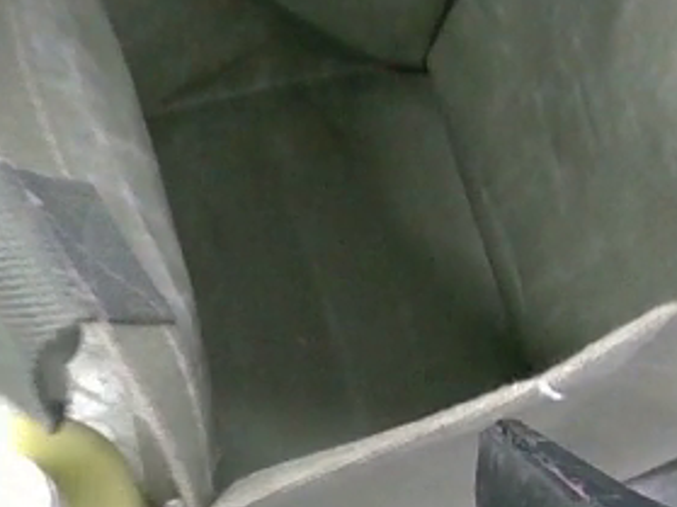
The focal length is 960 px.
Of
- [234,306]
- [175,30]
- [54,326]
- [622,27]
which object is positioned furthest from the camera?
[234,306]

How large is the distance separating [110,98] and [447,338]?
0.893 ft

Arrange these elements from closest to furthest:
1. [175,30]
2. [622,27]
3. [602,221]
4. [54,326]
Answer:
[54,326] → [622,27] → [602,221] → [175,30]

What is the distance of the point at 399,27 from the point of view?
0.475 m

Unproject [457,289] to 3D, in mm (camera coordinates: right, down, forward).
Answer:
(59, 19, 487)

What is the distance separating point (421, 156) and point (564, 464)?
394 mm

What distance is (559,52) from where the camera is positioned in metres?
0.387

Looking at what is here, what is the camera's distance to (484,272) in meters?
0.490

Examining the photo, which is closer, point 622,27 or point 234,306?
point 622,27

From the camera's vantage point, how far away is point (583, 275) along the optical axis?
1.343 feet

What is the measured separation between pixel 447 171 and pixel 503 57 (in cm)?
8.7

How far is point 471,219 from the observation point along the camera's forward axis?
49.7 cm

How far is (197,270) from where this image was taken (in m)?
0.473

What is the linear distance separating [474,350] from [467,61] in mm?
140

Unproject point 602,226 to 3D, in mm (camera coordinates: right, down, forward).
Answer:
(104, -10, 387)

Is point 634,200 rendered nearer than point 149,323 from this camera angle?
No

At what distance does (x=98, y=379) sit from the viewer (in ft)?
1.514

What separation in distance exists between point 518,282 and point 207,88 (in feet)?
0.603

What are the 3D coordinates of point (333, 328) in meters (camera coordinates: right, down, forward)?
(-0.003, 0.038, 0.481)

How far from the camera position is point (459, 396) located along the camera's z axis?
0.473 metres

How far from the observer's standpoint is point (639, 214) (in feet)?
1.189

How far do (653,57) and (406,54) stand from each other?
0.188m

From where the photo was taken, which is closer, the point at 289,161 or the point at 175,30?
the point at 175,30
